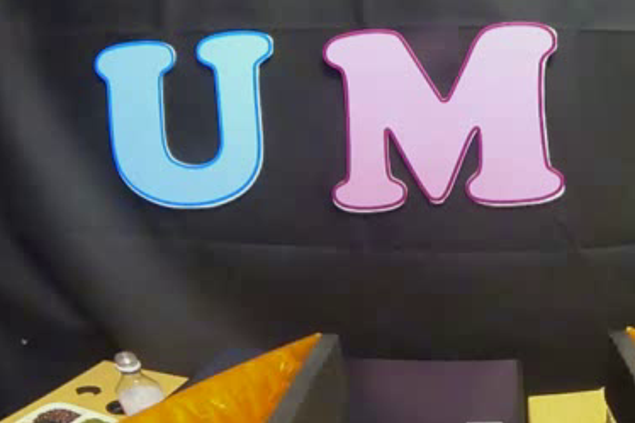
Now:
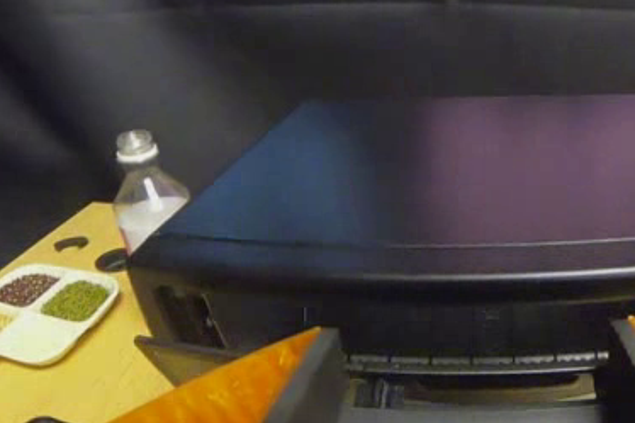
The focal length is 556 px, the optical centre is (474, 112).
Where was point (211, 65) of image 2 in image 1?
[187, 283]
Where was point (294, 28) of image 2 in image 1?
[246, 262]
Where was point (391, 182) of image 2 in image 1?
out of view
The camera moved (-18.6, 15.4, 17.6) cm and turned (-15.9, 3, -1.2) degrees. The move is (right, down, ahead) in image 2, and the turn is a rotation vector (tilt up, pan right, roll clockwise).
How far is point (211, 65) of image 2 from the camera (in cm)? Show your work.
Same point in image 1: (187, 283)
Lens distortion: too large to triangulate
Depth by eye ≈ 63.8 cm
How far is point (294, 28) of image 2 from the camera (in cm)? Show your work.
Same point in image 1: (246, 262)
Lens distortion: too large to triangulate
Depth by eye ≈ 64.0 cm
